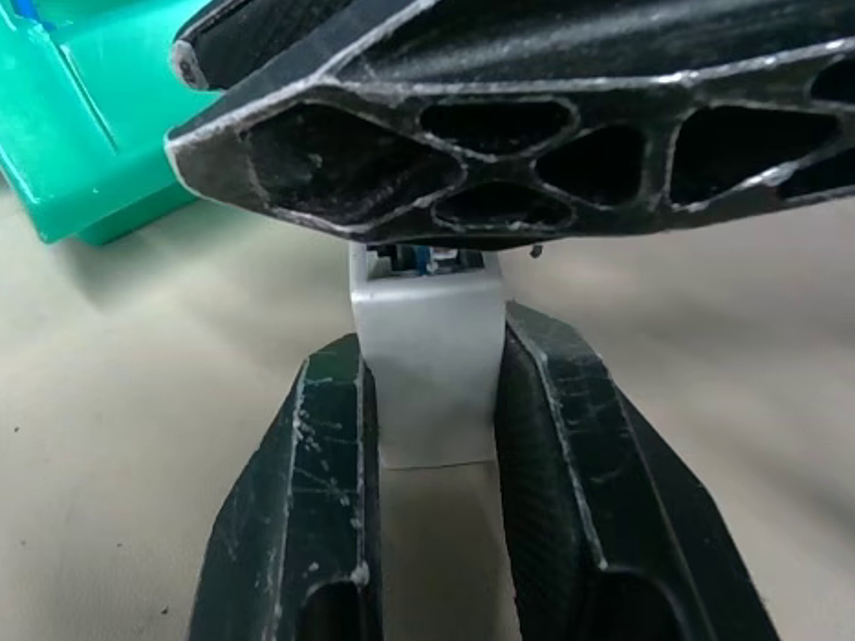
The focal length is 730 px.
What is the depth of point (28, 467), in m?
0.10
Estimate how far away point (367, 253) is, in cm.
8.8
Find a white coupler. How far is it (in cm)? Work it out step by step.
Position in the image: (420, 350)
Opposite edges: (363, 356), (500, 356)
Apparent size = 500 - 363 = 137 px
True size ≈ 1.7 cm
Depth = focal length * true size / apparent size = 730 * 1.7 / 137 = 9.1 cm
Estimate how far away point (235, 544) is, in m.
0.06
